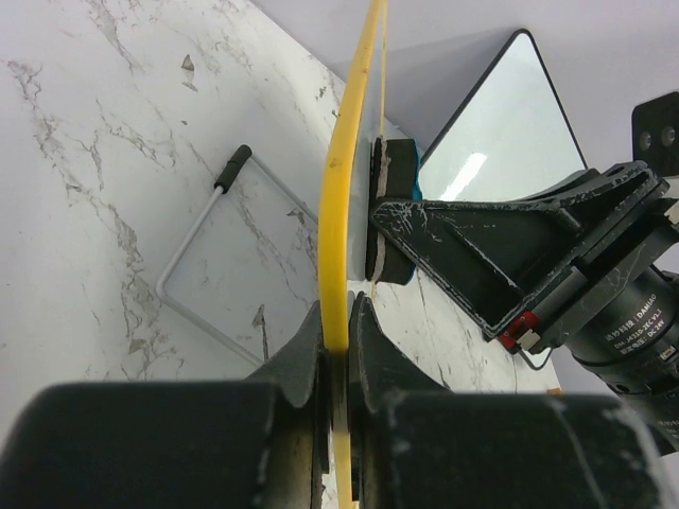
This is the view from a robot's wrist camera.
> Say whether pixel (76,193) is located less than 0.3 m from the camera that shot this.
Yes
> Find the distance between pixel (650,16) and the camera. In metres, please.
0.520 m
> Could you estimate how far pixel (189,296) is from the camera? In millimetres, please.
239 mm
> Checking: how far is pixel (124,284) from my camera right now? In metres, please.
0.211 m
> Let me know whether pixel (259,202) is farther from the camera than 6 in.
Yes
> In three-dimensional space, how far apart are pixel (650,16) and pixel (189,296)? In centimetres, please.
64.2 cm
